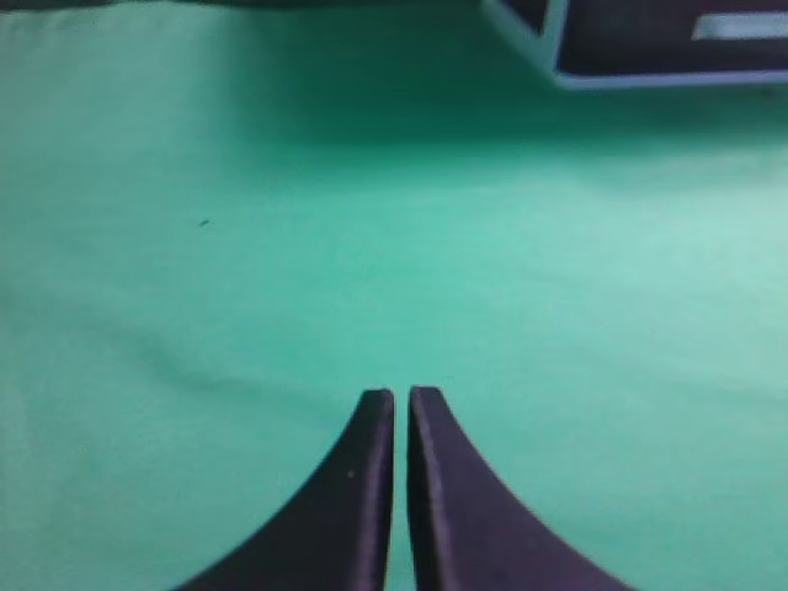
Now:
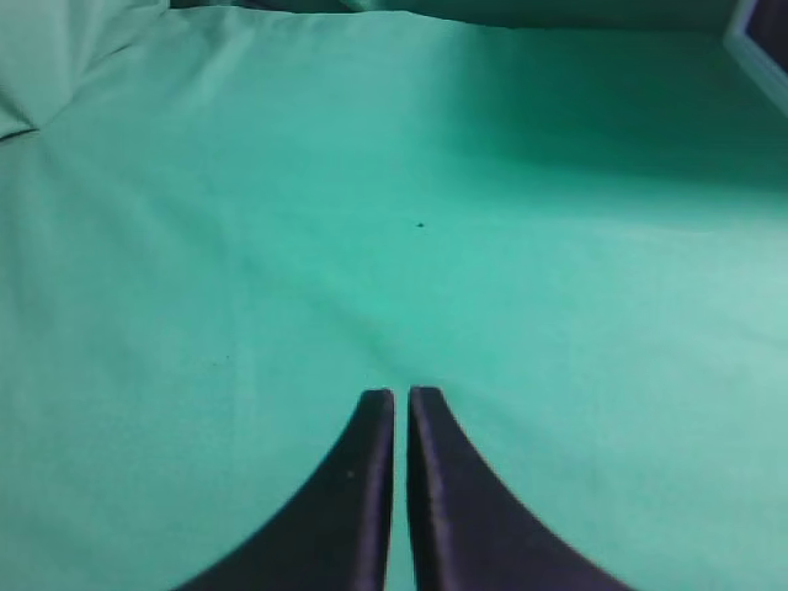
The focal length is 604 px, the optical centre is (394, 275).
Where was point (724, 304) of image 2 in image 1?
[501, 250]
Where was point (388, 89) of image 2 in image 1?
[154, 83]
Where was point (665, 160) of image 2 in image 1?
[438, 124]
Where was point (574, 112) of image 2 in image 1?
[351, 88]
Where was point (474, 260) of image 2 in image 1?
[265, 250]
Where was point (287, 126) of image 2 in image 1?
[37, 136]
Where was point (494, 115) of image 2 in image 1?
[271, 98]
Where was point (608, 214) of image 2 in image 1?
[392, 183]
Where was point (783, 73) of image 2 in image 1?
[531, 31]
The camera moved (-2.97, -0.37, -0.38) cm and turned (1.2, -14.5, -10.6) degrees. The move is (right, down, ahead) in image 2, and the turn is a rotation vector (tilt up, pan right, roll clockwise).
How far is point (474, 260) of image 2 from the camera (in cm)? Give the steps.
Same point in image 1: (265, 250)
Lens distortion: small
Without the rotation = (265, 250) rotated by (-1.2, 14.5, 10.6) degrees = (424, 254)
Shift in x = 424 - 474 = -50 px
Pixels from centre = 424 - 394 = 30 px
Depth = (focal length × move right - pixels from centre × move ahead) / shift = (604 × (-2.97) - 30 × (-0.38)) / (-50) = (-1793.88 - (-11.4)) / (-50) = -1782.48 / (-50) = 35.6 cm
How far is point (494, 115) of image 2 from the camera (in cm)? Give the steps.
Same point in image 1: (271, 98)
Lens distortion: small
Without the rotation = (271, 98) rotated by (-1.2, 14.5, 10.6) degrees = (458, 109)
Shift in x = 458 - 494 = -36 px
Pixels from centre = 458 - 394 = 64 px
Depth = (focal length × move right - pixels from centre × move ahead) / shift = (604 × (-2.97) - 64 × (-0.38)) / (-36) = (-1793.88 - (-24.32)) / (-36) = -1769.56 / (-36) = 49.2 cm
